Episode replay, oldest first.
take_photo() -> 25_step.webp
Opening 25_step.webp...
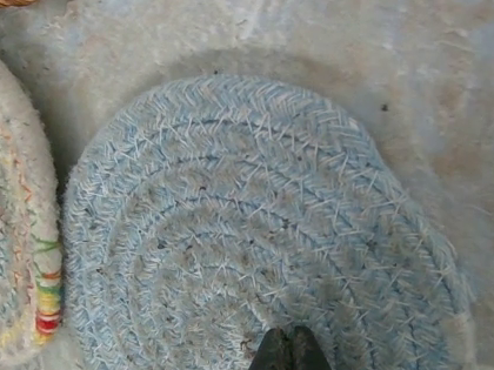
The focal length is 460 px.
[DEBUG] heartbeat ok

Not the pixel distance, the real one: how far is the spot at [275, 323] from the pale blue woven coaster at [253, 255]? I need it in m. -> 0.015 m
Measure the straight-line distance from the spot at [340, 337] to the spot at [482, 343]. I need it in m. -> 0.026 m
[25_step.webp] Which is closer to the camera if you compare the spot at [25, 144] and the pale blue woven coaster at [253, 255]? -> the pale blue woven coaster at [253, 255]
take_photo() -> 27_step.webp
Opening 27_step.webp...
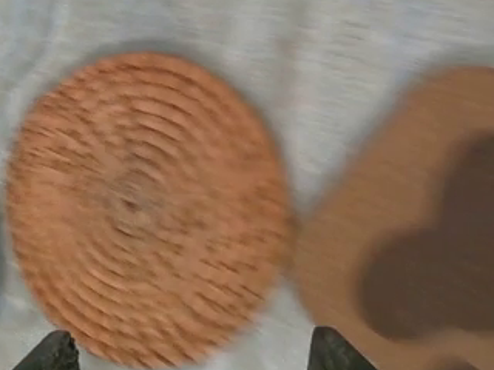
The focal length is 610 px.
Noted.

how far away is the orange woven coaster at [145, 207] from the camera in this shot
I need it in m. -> 0.202 m
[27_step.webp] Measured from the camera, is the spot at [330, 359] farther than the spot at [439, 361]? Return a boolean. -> false
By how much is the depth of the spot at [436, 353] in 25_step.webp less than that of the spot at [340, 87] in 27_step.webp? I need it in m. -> 0.103 m
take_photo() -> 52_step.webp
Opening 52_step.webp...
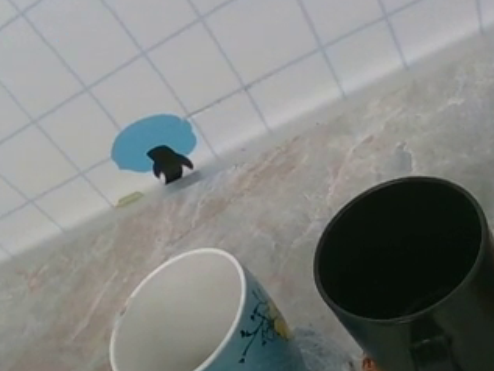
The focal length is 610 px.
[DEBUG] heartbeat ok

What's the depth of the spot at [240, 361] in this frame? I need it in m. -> 0.275 m
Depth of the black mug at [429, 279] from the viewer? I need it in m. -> 0.325 m
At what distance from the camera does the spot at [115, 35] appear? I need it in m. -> 0.536 m
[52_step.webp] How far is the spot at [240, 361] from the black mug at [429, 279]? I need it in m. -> 0.118 m
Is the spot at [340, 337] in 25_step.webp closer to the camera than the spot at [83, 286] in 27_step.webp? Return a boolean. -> true
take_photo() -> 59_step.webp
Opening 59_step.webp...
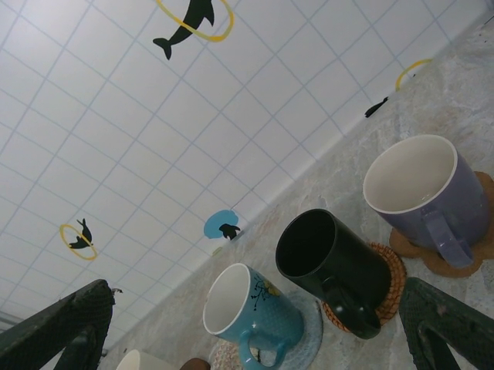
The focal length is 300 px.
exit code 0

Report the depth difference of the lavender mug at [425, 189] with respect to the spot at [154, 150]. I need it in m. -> -0.245 m
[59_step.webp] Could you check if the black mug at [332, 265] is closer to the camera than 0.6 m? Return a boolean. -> true
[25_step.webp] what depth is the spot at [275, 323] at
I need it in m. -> 0.096 m
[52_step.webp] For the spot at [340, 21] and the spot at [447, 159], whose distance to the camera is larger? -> the spot at [340, 21]
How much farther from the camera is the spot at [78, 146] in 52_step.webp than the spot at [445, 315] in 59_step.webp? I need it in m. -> 0.540 m
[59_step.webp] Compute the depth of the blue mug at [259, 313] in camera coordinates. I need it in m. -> 0.316 m
